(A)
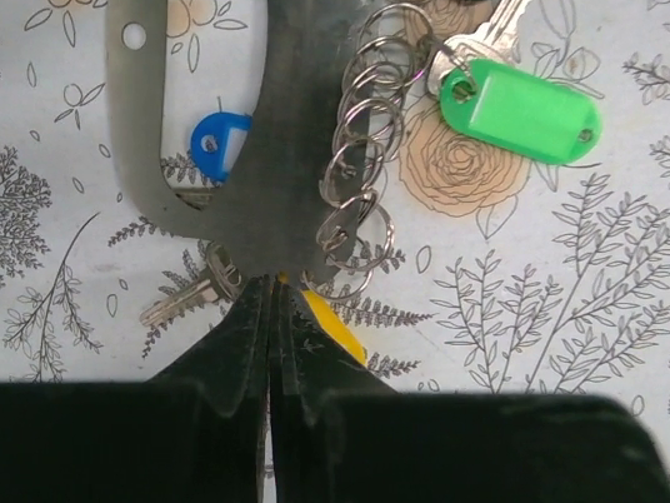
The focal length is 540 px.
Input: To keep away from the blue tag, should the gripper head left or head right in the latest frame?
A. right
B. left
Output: A
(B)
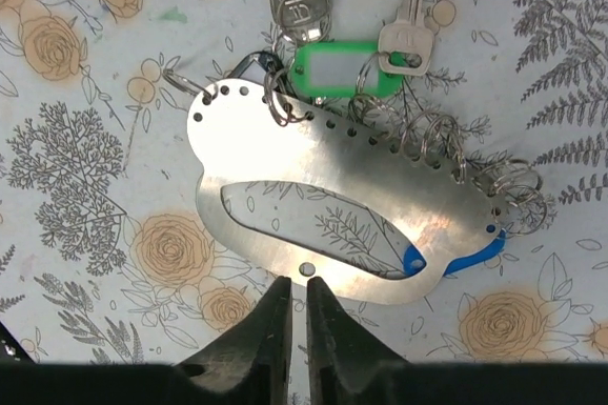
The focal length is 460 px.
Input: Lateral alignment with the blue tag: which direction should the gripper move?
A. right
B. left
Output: A
